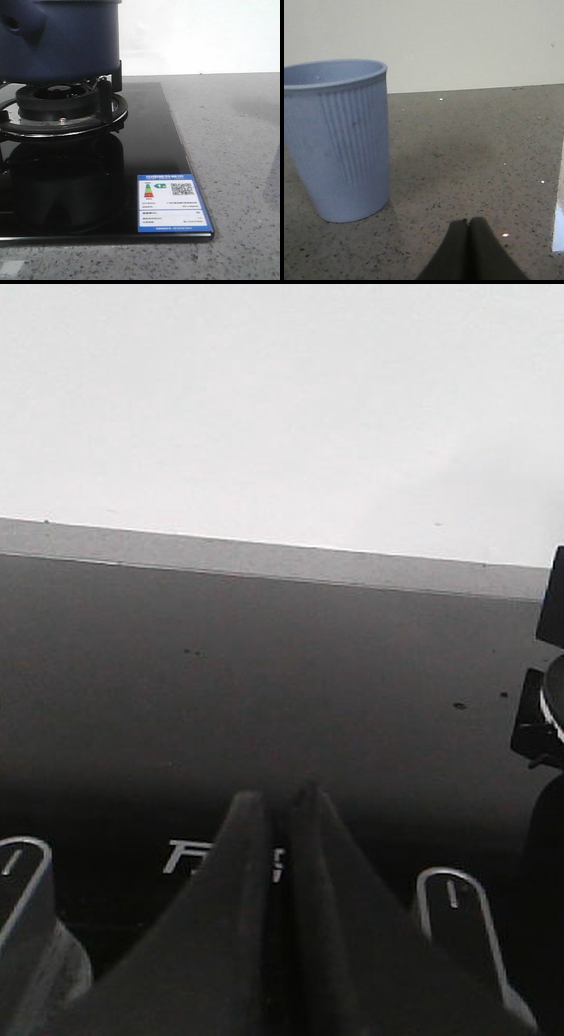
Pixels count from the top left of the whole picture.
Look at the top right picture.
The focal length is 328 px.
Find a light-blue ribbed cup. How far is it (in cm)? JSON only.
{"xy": [337, 137], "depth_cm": 20.8}
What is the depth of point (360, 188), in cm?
23.4
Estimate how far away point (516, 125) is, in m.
0.411
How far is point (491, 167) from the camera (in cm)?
31.6
